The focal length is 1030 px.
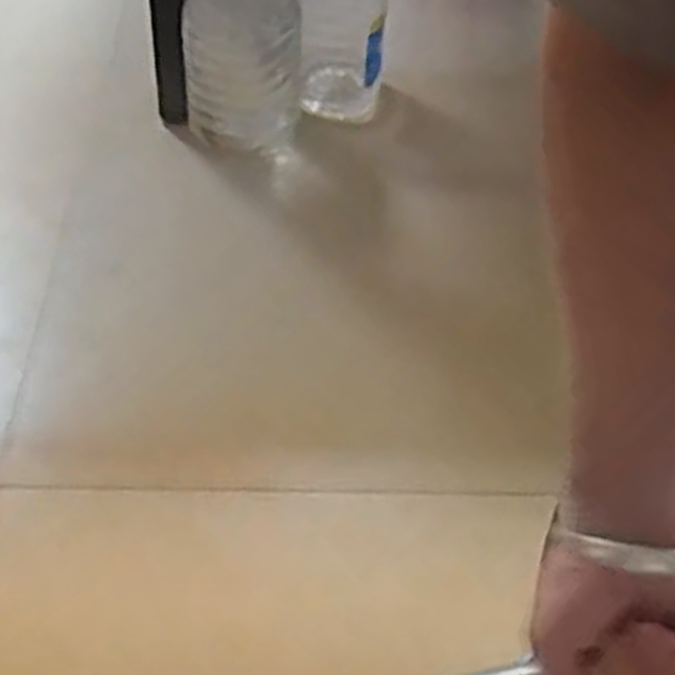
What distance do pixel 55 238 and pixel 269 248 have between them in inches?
11.64

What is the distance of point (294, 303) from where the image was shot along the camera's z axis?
1379mm

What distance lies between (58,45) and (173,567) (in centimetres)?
95.7

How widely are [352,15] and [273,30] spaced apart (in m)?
0.218

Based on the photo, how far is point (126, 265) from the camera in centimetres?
141.8

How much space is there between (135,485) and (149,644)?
0.651 feet

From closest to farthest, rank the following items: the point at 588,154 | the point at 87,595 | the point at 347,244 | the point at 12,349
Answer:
the point at 588,154 → the point at 87,595 → the point at 12,349 → the point at 347,244

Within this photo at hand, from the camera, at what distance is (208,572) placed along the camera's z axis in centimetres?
111.0

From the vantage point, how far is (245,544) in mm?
1141

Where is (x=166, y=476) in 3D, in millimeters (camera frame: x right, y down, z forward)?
(-194, 156, 1202)

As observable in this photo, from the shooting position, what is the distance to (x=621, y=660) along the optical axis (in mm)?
470

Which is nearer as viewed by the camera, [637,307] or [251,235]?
[637,307]

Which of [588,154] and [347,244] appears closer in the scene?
[588,154]

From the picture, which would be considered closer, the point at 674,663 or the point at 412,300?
the point at 674,663

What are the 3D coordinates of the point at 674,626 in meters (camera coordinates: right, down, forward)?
(0.149, 0.127, 0.468)

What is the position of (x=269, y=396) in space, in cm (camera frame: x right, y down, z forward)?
(-8.3, 7.1, 129.0)

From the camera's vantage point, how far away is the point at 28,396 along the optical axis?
124.9 centimetres

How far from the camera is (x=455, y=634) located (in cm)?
106.0

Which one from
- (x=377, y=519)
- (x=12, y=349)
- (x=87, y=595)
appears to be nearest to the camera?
(x=87, y=595)

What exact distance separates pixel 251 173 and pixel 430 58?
2.259 feet

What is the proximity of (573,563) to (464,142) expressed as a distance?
3.728ft

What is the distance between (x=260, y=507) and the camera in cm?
117.7

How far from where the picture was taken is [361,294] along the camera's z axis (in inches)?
54.60
